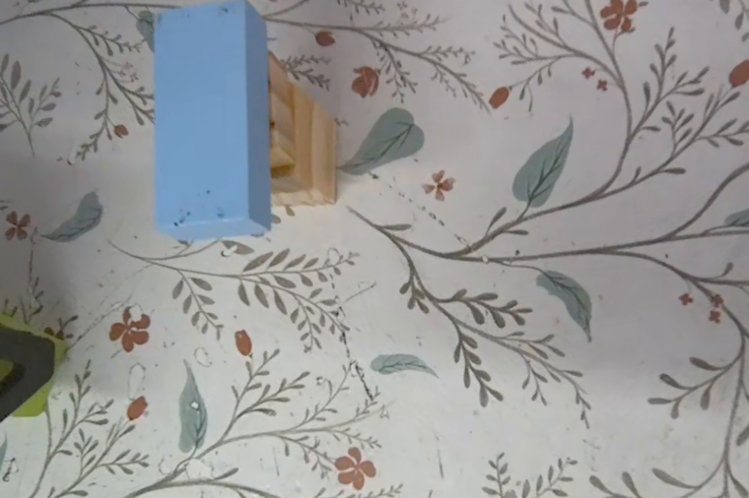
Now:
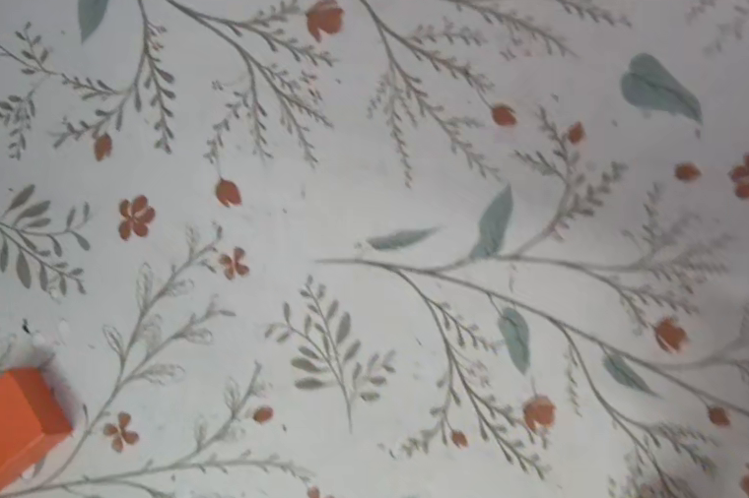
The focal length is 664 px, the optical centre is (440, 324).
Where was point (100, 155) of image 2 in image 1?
out of view
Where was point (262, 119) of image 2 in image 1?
out of view
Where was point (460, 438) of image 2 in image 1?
[122, 129]
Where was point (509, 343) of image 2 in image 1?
[147, 40]
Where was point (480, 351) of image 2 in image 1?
[126, 54]
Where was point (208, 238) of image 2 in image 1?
out of view
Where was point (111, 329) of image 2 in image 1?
out of view
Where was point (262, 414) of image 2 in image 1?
out of view
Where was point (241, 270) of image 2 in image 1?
out of view
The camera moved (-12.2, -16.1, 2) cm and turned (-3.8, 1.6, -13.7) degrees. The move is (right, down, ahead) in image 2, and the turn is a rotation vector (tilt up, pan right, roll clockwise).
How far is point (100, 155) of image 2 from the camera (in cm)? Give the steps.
Same point in image 1: out of view, so can't triangulate
Estimated depth: about 26.8 cm
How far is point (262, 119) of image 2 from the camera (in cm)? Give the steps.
Same point in image 1: out of view, so can't triangulate
Estimated depth: about 26.0 cm
